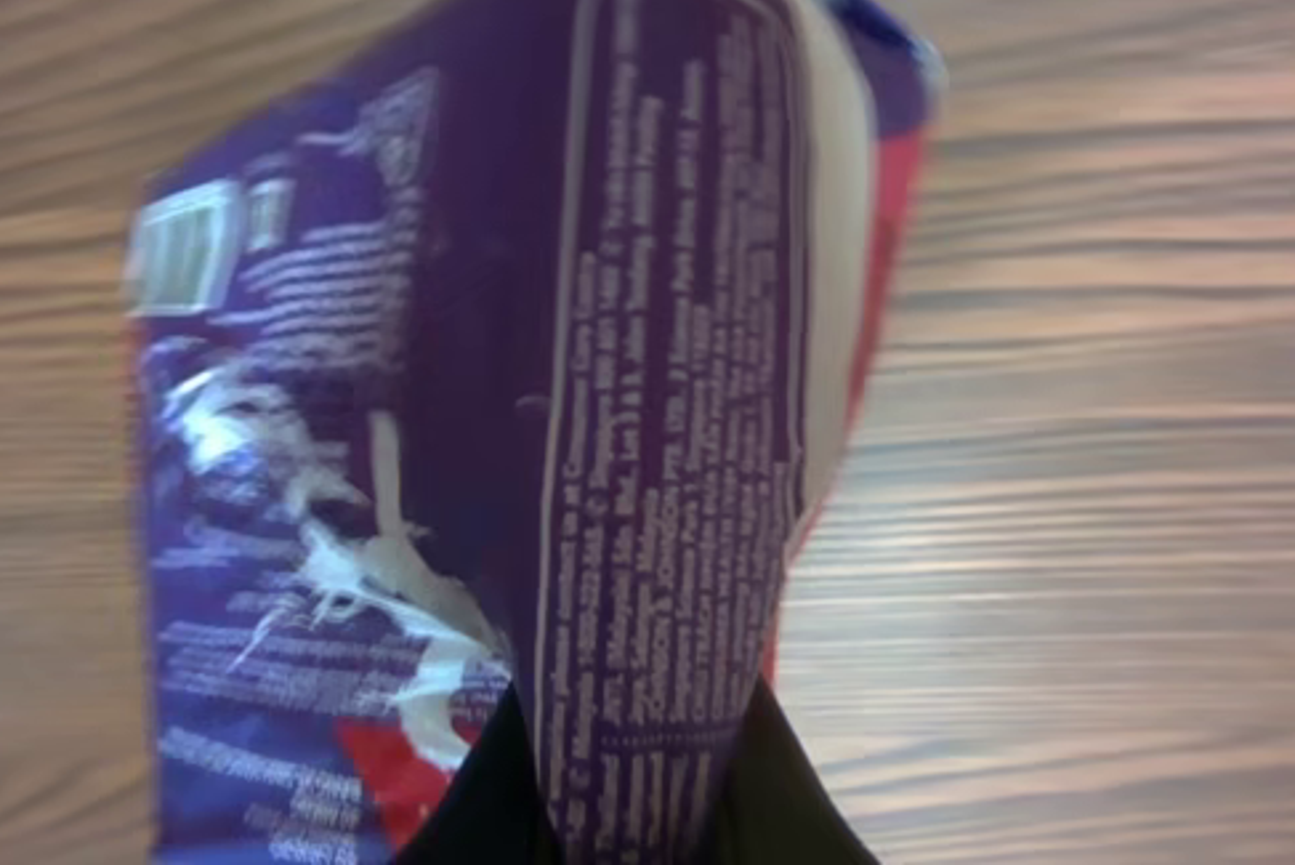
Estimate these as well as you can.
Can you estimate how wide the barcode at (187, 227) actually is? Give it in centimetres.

approximately 2.3 cm

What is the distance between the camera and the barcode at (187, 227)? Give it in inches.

approximately 7.4 in

